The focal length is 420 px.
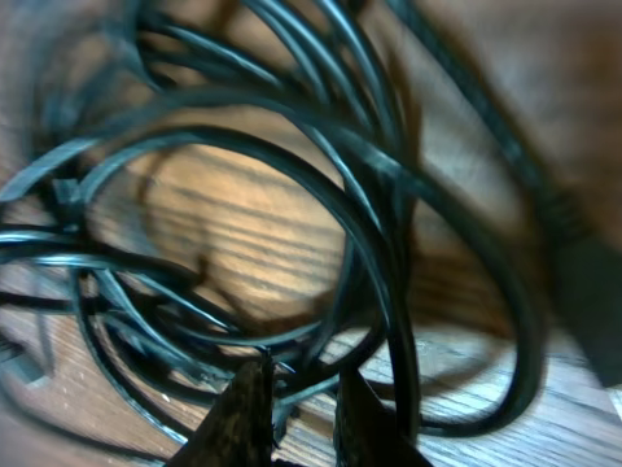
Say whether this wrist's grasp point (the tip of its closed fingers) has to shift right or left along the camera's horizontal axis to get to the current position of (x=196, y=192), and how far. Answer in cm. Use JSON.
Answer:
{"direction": "left", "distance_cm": 3.3}

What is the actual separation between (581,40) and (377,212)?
4.7cm

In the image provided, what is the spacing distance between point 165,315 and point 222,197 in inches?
1.83

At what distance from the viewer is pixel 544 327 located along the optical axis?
0.089 meters

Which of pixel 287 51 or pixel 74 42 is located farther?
pixel 74 42

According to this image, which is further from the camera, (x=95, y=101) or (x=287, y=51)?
(x=95, y=101)

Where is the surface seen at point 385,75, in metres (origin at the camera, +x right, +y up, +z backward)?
(0.015, 0.032, -0.086)

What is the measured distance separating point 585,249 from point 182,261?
0.109 meters

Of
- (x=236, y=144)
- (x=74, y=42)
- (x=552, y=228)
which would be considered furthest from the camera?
(x=74, y=42)

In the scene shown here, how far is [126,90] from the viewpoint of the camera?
0.122 m

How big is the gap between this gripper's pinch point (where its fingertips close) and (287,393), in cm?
2.6

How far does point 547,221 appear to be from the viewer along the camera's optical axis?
8.3 cm

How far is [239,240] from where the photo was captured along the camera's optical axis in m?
0.122

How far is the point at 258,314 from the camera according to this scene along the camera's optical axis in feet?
0.418

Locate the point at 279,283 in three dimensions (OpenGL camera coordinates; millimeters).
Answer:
(-9, -14, -120)

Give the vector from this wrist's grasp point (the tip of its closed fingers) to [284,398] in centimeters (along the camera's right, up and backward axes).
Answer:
(-0.7, -1.2, -2.3)

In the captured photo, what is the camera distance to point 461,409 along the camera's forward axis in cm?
10.5

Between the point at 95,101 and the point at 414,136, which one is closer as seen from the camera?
the point at 414,136

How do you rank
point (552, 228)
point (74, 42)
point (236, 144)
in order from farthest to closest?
point (74, 42) > point (236, 144) > point (552, 228)

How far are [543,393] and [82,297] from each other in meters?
0.141

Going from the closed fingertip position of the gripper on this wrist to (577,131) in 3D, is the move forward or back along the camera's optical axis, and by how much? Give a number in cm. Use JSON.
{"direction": "back", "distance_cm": 2.0}

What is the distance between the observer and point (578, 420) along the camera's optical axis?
93 millimetres

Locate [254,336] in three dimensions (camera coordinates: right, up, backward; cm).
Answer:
(-1.7, -3.1, -12.8)

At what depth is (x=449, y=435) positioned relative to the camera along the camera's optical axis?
0.110 meters

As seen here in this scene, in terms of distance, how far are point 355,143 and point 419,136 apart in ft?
0.045

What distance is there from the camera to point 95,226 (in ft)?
0.495

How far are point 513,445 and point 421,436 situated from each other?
0.075ft
